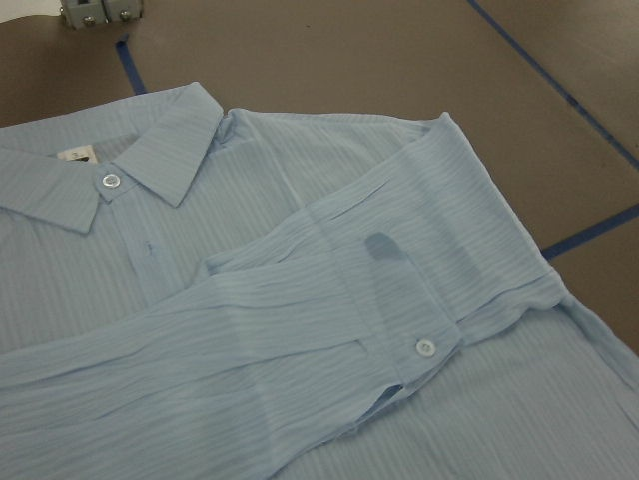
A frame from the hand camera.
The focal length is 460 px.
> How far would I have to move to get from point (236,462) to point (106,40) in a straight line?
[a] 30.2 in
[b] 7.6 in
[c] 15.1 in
[c]
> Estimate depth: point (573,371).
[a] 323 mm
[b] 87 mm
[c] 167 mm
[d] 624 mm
[a]
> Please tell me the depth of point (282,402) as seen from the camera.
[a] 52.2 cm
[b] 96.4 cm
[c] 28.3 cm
[c]
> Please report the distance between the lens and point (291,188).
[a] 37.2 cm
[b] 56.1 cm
[a]
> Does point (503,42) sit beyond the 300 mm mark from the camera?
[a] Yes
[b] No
[a]
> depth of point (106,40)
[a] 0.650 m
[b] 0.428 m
[b]
